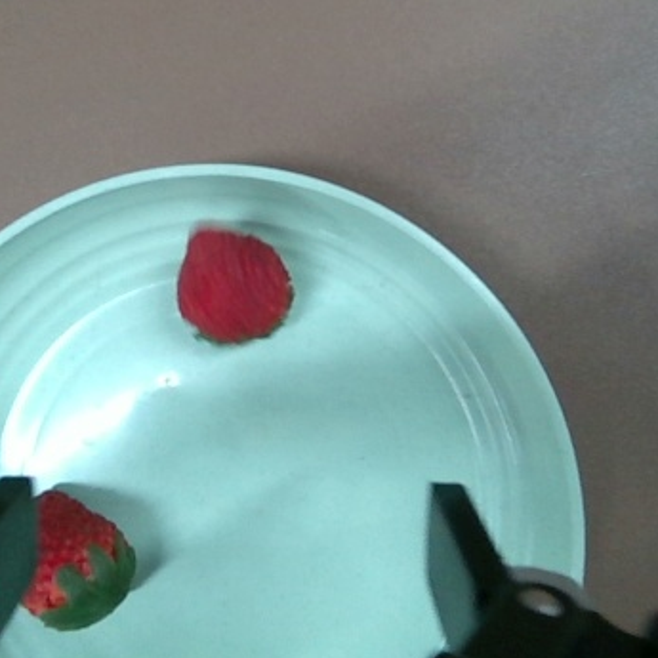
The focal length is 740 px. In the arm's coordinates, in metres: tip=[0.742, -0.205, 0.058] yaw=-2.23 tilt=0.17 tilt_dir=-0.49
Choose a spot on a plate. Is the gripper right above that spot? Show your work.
Plate: pixel (262, 470)
Spot straight below the gripper: (250, 474)
Offset right in the image ≈ 0.004 m
Offset up in the image ≈ 0.002 m
Image right, in the arm's axes = (cos(yaw), sin(yaw)) = (cos(-2.23), sin(-2.23)) = (-0.612, -0.790)
Image up, in the arm's axes = (-sin(yaw), cos(yaw)) = (0.790, -0.612)
Move = offset right × image right + offset up × image up = 0.004 × (-0.612, -0.790) + 0.002 × (0.790, -0.612) = (-0.001, -0.004) m
Goal = tip + move = (0.742, -0.205) + (-0.001, -0.004) = (0.741, -0.209) m
Distance to move = √((-0.001)² + (-0.004)²) = 0.004 m
Lined up (within 0.02 m)? 0.004 < 0.02, so yes
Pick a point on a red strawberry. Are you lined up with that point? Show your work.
Red strawberry: pixel (88, 561)
Spot straight below the gripper: (250, 474)
Offset right in the image ≈ -0.041 m
Offset up in the image ≈ -0.017 m
Image right, in the arm's axes = (cos(yaw), sin(yaw)) = (cos(-2.23), sin(-2.23)) = (-0.612, -0.790)
Image up, in the arm's axes = (-sin(yaw), cos(yaw)) = (0.790, -0.612)
Move = offset right × image right + offset up × image up = -0.041 × (-0.612, -0.790) + (-0.017) × (0.790, -0.612) = (0.012, 0.043) m
Goal = tip + move = (0.742, -0.205) + (0.012, 0.043) = (0.754, -0.162) m
Distance to move = √(0.012² + 0.043²) = 0.045 m
Lined up (within 0.02 m)? 0.045 ≥ 0.02, so no
